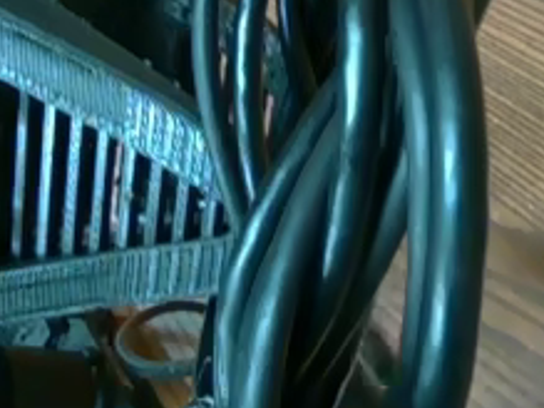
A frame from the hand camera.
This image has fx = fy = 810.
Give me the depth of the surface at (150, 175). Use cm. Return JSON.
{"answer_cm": 13.1}
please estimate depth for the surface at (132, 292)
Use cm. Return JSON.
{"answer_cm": 13.7}
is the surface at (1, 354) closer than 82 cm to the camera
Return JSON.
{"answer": true}
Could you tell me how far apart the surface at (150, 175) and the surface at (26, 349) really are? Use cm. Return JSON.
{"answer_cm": 33.6}
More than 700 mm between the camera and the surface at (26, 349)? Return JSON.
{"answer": false}
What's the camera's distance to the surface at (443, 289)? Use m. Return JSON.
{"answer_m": 0.078}
